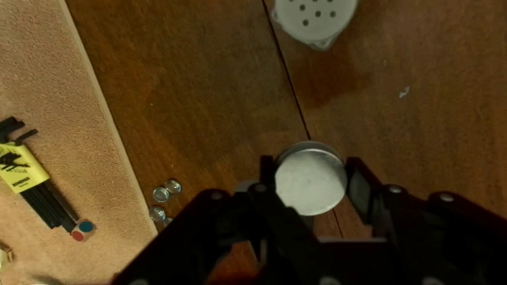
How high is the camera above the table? The camera is at 10.6 in.
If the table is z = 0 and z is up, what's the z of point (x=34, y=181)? Its height is 0.6 in.
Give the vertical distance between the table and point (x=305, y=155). Its height is 4.7 in.
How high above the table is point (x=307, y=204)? It's 4.8 in up.
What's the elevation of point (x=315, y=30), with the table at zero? It's 4.3 in up.
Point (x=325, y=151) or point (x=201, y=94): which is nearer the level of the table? It's point (x=201, y=94).
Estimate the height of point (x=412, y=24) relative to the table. Its height is 0.0 in.
